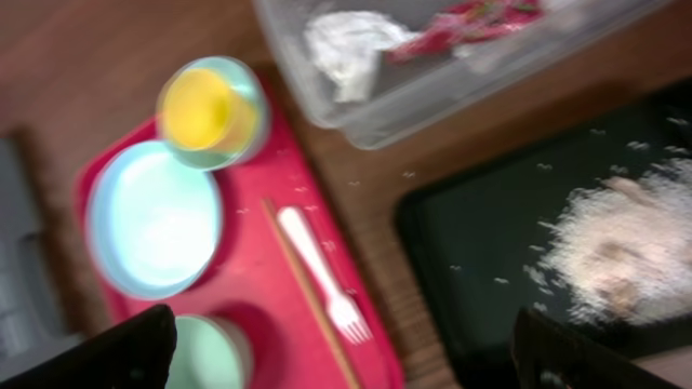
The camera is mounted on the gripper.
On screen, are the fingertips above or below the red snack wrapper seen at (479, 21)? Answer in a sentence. The fingertips appear below the red snack wrapper seen at (479, 21) in the camera image.
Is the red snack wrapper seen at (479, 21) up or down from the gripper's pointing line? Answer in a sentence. In the tool frame, the vertical direction toward the red snack wrapper seen at (479, 21) is up.
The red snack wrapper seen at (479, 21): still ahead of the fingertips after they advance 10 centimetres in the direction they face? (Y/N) Y.
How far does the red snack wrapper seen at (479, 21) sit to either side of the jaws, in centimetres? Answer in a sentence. The side-to-side move that centers the gripper on the red snack wrapper seen at (479, 21) is 12 centimetres to the right.
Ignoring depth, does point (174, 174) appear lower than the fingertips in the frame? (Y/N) N.
